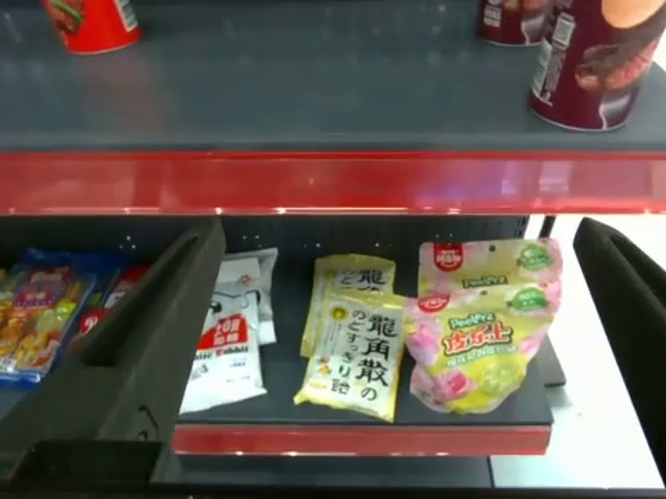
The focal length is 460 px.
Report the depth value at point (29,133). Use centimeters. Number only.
31.5
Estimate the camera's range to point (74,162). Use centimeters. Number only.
29.9
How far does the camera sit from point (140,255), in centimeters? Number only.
82.9
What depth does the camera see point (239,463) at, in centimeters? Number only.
91.1
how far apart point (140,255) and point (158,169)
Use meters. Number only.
0.586
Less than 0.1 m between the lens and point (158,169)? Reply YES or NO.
NO
